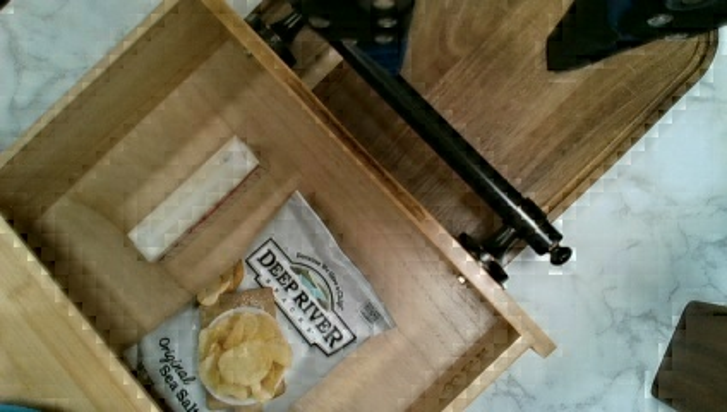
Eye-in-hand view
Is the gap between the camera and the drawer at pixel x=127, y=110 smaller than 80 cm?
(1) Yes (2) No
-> 1
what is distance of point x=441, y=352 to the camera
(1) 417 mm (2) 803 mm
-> 1
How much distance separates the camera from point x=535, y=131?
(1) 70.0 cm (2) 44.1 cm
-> 2
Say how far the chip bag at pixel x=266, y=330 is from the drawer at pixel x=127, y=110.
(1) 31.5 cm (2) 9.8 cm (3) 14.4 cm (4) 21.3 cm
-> 4
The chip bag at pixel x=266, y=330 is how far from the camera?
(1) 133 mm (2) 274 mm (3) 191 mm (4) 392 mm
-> 4
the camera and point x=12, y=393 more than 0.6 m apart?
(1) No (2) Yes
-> 1
